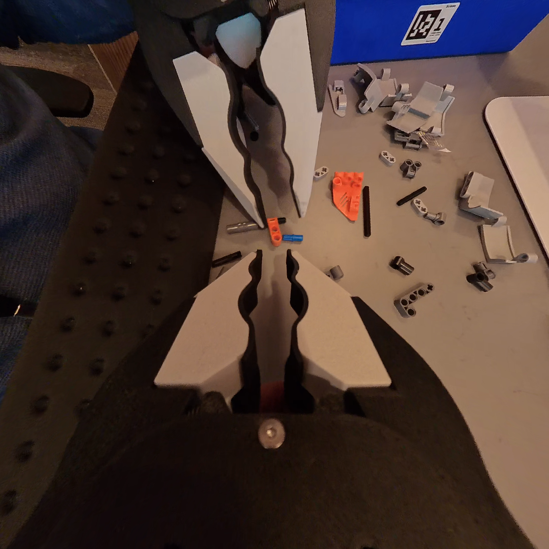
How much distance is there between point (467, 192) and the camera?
0.196 metres

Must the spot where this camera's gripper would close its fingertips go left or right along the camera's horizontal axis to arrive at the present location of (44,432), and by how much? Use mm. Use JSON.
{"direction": "left", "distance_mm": 122}

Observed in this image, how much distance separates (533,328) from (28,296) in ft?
1.232

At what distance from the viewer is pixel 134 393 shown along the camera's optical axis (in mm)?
60

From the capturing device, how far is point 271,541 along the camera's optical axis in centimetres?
3.7

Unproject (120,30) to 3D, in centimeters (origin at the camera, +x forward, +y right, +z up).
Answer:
(21.4, -14.3, 22.6)

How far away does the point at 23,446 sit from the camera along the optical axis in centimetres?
12.0

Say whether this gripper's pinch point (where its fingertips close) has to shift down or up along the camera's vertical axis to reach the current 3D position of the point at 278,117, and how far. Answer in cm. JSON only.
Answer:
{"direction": "up", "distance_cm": 13.5}

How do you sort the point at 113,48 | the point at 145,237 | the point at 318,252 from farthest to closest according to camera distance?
1. the point at 113,48
2. the point at 318,252
3. the point at 145,237

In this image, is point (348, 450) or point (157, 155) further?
point (157, 155)

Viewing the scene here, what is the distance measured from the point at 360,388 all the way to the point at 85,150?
315mm

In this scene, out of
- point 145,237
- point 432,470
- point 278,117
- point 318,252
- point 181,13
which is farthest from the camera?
point 278,117

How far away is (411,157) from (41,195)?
30.8 centimetres

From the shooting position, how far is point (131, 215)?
0.160m

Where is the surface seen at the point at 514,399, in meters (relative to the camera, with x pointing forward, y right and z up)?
(0.162, 0.168, -0.088)

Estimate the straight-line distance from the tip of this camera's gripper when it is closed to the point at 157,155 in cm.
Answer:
11.9

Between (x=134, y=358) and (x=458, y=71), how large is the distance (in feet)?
1.291

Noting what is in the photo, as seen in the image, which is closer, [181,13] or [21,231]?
[181,13]

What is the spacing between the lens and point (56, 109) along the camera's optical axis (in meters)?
0.392

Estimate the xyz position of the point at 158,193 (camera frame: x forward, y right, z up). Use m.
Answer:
(0.167, -0.084, 0.059)

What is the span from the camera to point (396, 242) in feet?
0.625

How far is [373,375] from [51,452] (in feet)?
0.545

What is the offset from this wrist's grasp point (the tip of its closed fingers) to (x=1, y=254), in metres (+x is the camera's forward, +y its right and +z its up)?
(0.002, -0.184, -0.001)

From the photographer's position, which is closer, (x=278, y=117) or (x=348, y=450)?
(x=348, y=450)

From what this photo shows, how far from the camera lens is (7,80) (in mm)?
187

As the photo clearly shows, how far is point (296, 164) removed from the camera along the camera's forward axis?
0.140 metres

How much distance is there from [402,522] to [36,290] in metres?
0.235
